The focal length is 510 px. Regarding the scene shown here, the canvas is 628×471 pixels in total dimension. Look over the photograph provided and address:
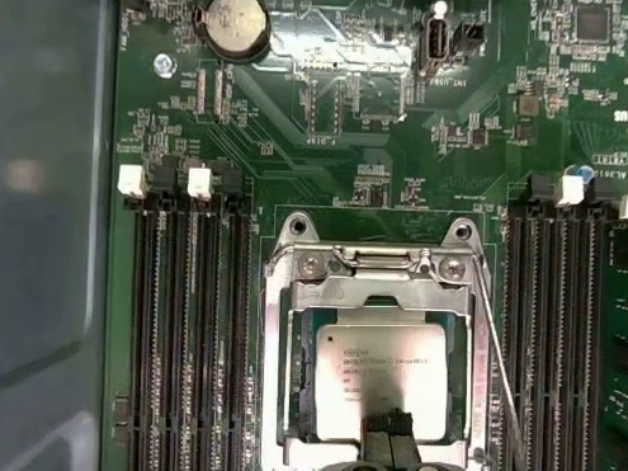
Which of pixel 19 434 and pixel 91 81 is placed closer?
pixel 19 434

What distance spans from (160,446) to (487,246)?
0.418 ft

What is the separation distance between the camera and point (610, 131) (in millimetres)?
167

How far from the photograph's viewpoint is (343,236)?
16.9 centimetres

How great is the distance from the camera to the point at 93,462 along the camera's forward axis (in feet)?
0.561

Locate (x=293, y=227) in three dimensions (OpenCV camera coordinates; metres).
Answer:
(-0.007, -0.003, 0.170)

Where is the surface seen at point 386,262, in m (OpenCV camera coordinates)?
(0.024, 0.009, 0.164)

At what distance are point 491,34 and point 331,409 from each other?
137 millimetres

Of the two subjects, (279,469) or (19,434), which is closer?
(19,434)

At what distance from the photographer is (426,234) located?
0.554ft

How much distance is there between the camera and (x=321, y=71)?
0.169 metres

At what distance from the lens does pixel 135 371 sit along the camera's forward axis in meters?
0.169

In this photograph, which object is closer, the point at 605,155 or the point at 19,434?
the point at 19,434

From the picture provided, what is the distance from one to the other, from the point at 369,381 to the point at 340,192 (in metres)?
0.062

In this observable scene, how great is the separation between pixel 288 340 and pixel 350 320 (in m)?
0.023

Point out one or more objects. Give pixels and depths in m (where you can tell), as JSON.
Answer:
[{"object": "wire locking lever", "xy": [495, 335]}, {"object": "green motherboard", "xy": [362, 126], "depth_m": 0.169}, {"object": "thin silver cpu cover", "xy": [353, 290], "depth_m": 0.163}]

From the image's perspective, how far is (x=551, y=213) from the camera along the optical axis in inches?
6.29

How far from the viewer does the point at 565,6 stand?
0.166 meters
